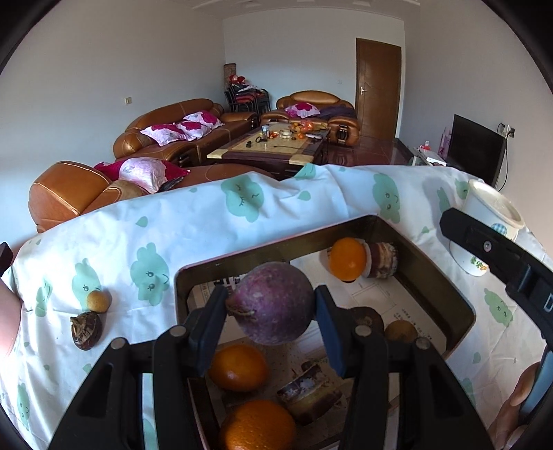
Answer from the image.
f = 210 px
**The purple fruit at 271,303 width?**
4.3 centimetres, roughly.

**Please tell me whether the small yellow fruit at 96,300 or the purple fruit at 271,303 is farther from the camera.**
The small yellow fruit is the more distant one.

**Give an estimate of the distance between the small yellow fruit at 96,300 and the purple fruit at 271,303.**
Just about 19.1 centimetres.

